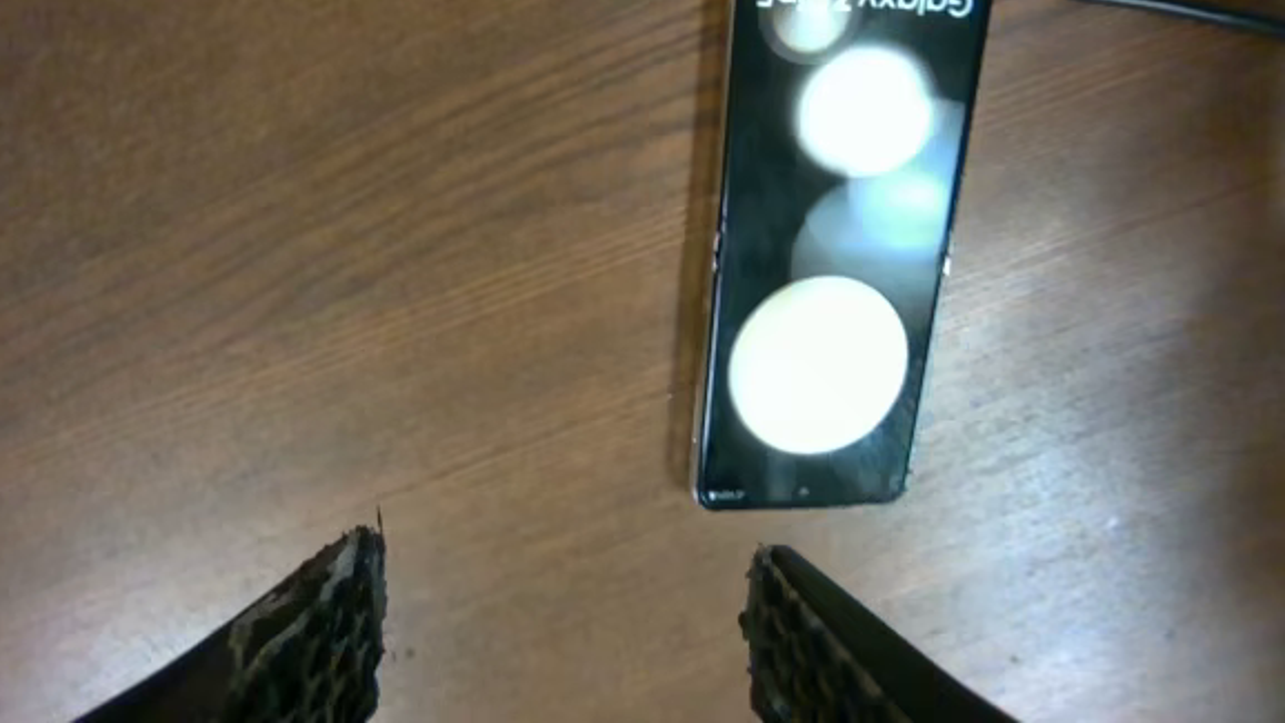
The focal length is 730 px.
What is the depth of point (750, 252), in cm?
20.8
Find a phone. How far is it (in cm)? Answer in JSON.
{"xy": [857, 10], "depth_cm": 19.1}
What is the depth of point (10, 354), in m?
0.202
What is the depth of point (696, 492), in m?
0.228
